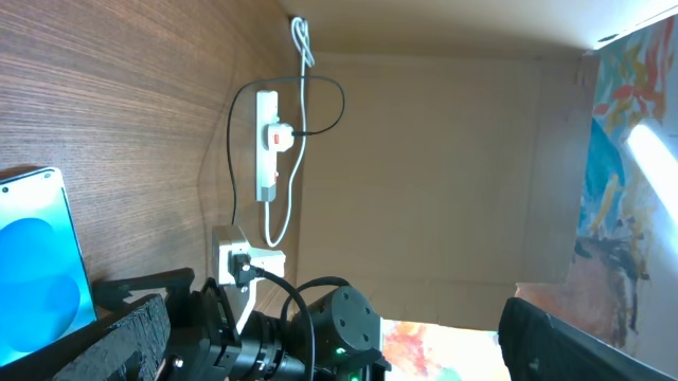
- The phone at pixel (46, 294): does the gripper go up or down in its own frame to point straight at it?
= down
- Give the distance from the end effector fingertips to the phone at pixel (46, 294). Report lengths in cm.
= 24.0
